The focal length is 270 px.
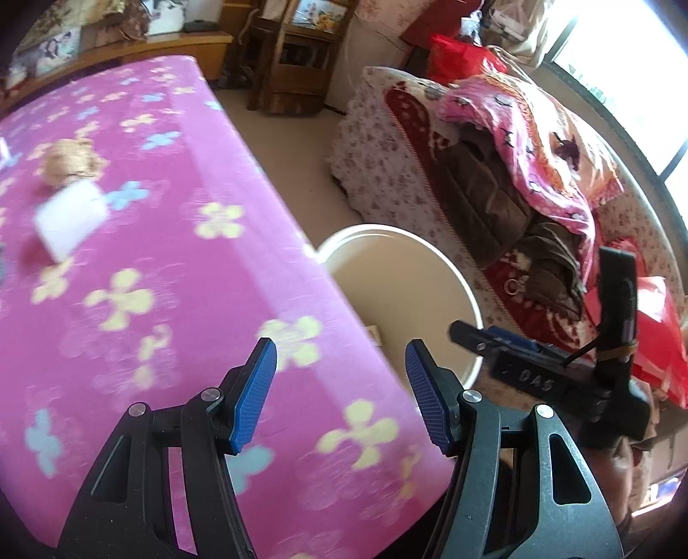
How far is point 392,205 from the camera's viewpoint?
0.754 metres

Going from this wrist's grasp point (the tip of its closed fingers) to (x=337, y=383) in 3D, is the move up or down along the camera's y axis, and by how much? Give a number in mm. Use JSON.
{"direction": "down", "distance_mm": 28}

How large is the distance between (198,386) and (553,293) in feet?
2.045

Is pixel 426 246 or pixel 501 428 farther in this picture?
pixel 426 246

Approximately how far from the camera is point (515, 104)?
1.368ft

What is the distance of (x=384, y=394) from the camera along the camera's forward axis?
0.527 feet

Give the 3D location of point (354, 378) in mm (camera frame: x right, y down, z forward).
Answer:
(9, 61, 160)

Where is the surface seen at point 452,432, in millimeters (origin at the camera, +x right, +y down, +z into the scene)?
(33, 44, 64)

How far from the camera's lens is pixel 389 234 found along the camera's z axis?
0.386 meters

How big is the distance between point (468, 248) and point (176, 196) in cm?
55.7

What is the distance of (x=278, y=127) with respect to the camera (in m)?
1.098

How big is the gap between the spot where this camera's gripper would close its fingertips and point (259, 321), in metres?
0.057

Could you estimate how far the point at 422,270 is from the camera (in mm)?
417

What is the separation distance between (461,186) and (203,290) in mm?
540

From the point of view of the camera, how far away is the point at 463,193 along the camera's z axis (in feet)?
1.664

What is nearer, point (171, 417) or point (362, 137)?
point (171, 417)

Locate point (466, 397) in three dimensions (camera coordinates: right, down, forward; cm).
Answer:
(4.1, 3.7, 7.2)

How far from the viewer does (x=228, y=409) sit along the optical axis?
0.229ft

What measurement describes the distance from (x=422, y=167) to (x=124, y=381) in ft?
2.243

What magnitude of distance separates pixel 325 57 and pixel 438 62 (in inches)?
28.04

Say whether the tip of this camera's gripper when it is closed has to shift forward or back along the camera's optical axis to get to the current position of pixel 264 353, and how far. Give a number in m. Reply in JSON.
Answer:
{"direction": "back", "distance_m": 0.027}

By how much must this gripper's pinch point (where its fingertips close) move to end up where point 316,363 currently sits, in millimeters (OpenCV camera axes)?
(-14, 15, 26)

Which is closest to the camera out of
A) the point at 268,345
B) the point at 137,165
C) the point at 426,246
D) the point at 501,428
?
the point at 501,428

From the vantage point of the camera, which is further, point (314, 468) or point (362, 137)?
point (362, 137)

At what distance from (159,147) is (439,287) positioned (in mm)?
433

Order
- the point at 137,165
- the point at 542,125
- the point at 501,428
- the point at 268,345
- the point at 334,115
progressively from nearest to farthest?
1. the point at 501,428
2. the point at 268,345
3. the point at 137,165
4. the point at 542,125
5. the point at 334,115

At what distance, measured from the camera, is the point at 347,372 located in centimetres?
16.0
